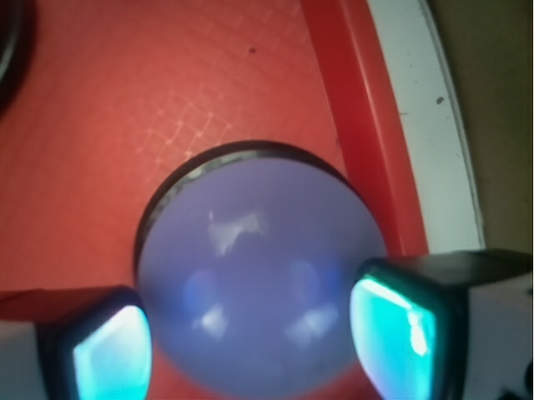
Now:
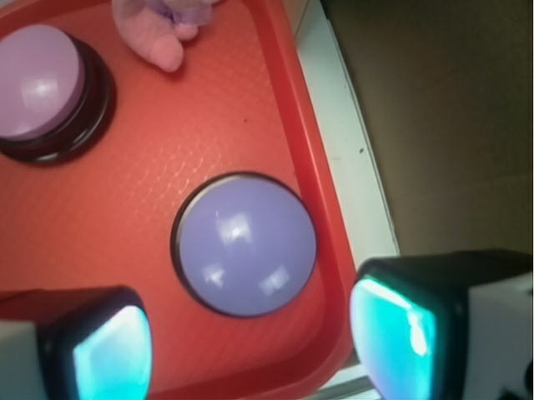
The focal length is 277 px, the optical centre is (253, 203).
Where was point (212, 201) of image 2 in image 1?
[193, 211]
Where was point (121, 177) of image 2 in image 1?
[49, 159]
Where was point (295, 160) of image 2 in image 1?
[339, 118]
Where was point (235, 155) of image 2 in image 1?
[237, 112]
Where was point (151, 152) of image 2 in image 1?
[94, 113]
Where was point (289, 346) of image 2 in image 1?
[325, 399]
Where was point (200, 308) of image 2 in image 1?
hidden
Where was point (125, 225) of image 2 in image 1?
[64, 238]
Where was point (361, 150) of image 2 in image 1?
[440, 100]
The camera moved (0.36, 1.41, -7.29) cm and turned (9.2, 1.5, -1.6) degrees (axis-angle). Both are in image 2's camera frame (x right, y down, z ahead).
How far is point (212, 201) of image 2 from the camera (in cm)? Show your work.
Match in image 1: (193, 211)
Lens distortion: small
Corrected for the turn = (193, 211) rotated by (-9.2, -1.5, 1.6) degrees = (183, 254)
Parallax in y = 254 - 201 = 53 px
Pixels from centre = 254 - 203 = 51 px
Depth = (focal length × move down - pixels from centre × move ahead) / parallax = (277 × 1.41 - 51 × (-7.29)) / 53 = (390.57 - (-371.79)) / 53 = 762.36 / 53 = 14.4 cm
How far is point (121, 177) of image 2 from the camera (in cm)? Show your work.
Match in image 1: (49, 159)
Lens distortion: too large to triangulate
Depth by eye ≈ 17.4 cm
